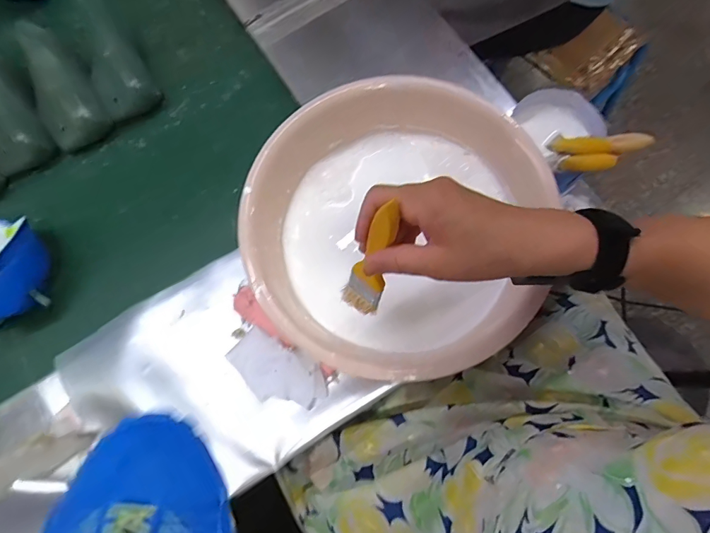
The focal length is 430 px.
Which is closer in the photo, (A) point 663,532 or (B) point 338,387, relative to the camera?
(A) point 663,532

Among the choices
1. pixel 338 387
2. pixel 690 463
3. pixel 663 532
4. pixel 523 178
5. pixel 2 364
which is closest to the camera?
pixel 663 532

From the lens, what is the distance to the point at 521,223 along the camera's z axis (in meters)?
0.290

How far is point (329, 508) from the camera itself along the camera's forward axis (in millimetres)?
504

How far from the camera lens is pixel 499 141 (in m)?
0.442

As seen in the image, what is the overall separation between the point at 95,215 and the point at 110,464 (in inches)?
13.41

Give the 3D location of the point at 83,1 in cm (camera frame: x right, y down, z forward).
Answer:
(-39.5, -38.7, 65.5)

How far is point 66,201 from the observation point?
635mm

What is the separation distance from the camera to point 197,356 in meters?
0.518

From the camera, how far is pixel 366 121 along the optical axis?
0.499 meters

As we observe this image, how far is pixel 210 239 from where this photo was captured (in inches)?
24.51

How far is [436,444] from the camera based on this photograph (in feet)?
1.594

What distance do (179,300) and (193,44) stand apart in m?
0.424

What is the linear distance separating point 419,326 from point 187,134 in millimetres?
448

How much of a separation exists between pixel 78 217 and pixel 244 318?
29.7cm

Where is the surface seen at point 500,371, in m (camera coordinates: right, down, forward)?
(0.190, 0.136, 0.547)

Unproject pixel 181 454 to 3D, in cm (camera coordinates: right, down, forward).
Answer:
(-17.7, 19.2, 45.4)

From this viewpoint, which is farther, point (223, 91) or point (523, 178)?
point (223, 91)

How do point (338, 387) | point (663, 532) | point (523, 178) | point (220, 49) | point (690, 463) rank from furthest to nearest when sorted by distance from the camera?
point (220, 49) → point (338, 387) → point (523, 178) → point (690, 463) → point (663, 532)

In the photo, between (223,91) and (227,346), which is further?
(223,91)

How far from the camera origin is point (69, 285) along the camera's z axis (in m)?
0.595

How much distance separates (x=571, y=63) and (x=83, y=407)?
3.315 ft

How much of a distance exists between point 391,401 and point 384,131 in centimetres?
34.9
